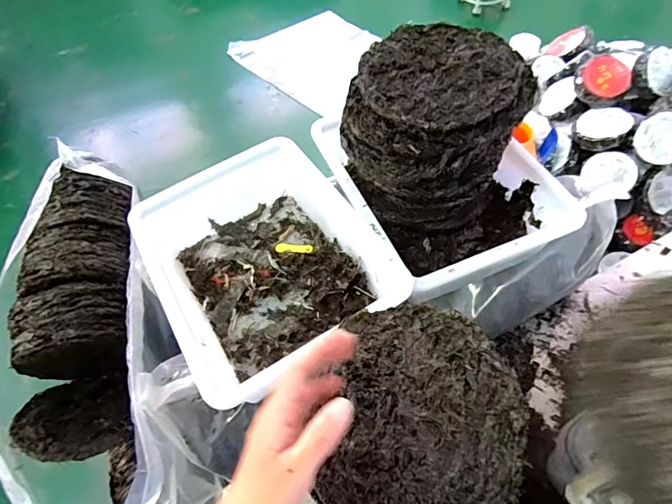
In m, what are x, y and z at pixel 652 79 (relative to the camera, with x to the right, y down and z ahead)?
(0.971, -0.529, 1.334)

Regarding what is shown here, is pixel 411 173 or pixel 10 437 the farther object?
pixel 10 437

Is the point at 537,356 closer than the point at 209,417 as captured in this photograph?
No

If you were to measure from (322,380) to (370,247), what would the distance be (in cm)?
26.8

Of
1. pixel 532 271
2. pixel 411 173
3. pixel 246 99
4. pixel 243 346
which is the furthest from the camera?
pixel 246 99

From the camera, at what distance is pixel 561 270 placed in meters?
0.711

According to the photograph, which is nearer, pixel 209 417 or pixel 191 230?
pixel 209 417

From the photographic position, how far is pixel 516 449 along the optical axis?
362 mm

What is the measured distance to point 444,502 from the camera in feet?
1.136

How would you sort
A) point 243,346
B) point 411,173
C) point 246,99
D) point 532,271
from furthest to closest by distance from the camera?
point 246,99, point 532,271, point 243,346, point 411,173

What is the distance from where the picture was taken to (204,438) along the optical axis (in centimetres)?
56.8

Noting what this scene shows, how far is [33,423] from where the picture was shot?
2.178ft

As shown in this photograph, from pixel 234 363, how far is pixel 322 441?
0.341m

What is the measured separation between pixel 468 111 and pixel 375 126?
114 millimetres

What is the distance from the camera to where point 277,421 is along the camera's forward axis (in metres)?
0.303

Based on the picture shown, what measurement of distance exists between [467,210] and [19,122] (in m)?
2.448

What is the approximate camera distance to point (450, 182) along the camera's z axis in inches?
22.82

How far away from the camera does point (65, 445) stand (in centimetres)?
63.8

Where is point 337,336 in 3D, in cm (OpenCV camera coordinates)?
(0.1, 6.5, 33.6)

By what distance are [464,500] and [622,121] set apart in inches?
54.90

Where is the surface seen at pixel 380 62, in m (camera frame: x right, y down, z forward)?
(0.058, -0.250, 0.573)

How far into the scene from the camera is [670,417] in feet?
1.001

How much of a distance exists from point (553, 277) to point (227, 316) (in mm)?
521
